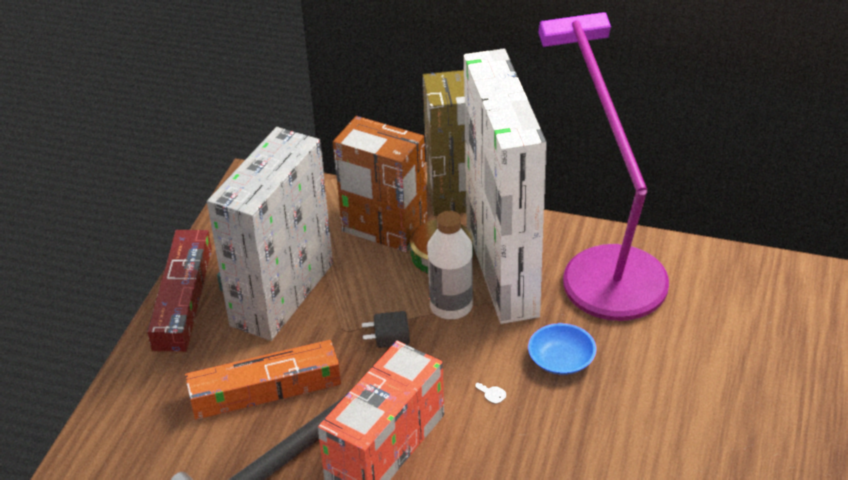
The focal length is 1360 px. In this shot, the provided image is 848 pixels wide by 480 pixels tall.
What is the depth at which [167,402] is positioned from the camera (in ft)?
5.507

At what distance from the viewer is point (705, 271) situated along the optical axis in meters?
1.822

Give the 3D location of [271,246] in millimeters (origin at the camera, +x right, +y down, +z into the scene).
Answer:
(-188, 8, 1674)

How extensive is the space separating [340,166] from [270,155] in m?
0.154

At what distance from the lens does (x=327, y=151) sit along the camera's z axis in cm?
242.9

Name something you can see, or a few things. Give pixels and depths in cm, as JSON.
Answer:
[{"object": "key", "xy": [492, 394], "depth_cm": 166.7}]

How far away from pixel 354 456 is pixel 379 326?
25.5 cm

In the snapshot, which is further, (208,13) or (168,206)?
(208,13)

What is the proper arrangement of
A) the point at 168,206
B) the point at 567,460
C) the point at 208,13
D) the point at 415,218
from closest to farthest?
the point at 567,460 < the point at 415,218 < the point at 168,206 < the point at 208,13

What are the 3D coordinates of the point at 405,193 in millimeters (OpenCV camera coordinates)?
(-25, -62, 1801)

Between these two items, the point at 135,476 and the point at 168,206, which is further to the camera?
the point at 168,206

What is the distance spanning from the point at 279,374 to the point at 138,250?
1.291 m

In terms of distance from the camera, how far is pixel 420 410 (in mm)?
1581

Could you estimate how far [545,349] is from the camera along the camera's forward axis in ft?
5.638

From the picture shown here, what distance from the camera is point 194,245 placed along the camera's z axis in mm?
1839

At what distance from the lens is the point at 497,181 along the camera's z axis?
1.624 meters

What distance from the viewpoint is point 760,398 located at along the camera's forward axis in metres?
1.652

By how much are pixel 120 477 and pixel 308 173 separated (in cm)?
43.6
